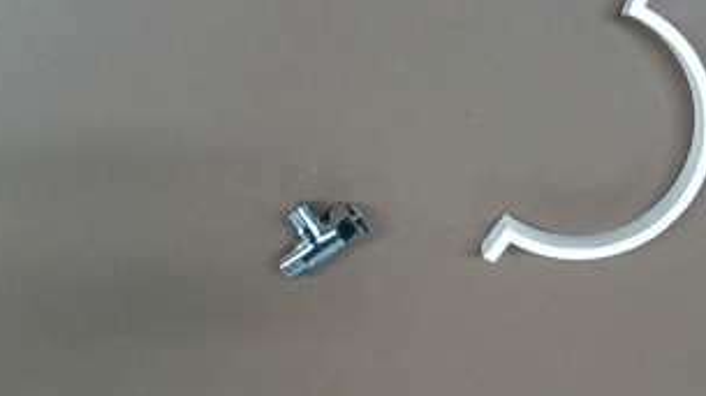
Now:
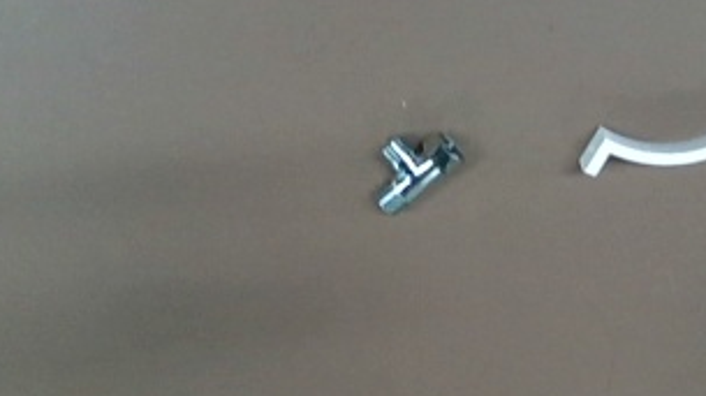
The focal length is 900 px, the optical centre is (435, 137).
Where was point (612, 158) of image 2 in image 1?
[512, 246]
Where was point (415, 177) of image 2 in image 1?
[318, 244]
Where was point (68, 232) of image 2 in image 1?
out of view
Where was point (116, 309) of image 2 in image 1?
[5, 343]
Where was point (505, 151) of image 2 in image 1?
[410, 228]
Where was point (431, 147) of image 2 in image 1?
[337, 216]
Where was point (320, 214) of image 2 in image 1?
[221, 270]
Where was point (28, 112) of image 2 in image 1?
out of view
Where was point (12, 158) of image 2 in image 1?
out of view
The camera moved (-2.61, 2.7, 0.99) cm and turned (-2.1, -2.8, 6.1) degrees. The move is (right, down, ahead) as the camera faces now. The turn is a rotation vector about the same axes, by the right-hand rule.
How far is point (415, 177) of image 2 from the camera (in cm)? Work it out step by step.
In image 1: (318, 244)
Lens distortion: small
Without the rotation = (318, 244) rotated by (2.1, 2.8, -6.1) degrees = (373, 220)
Parallax in y = 220 - 177 = 43 px
Pixels from centre = 220 - 137 = 83 px
Depth = (focal length × move down - pixels from centre × move ahead) / parallax = (900 × 2.7 - 83 × 0.99) / 43 = (2430 - 82.17) / 43 = 2347.83 / 43 = 54.6 cm
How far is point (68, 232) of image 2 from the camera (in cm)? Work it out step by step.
In image 1: out of view, so can't triangulate
Depth by eye ≈ 57.6 cm
